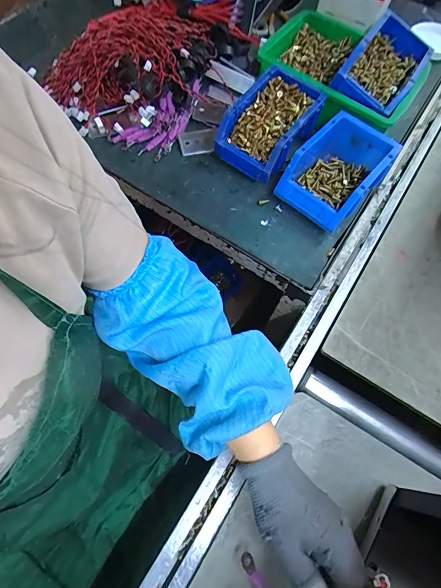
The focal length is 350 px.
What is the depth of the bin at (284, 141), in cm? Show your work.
Edge pixels: (304, 82), (230, 166)
True size ≈ 17.6 cm
Size in the image = √((304 - 230)² + (166 - 82)²) = 112 px
Distance = focal length × true size / size in the image = 350 × 17.6 / 112 = 55.0 cm
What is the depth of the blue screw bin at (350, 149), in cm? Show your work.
Edge pixels: (367, 124), (304, 215)
True size ≈ 16.7 cm
Size in the image = √((367 - 304)² + (215 - 124)²) = 111 px
Distance = focal length × true size / size in the image = 350 × 16.7 / 111 = 52.7 cm
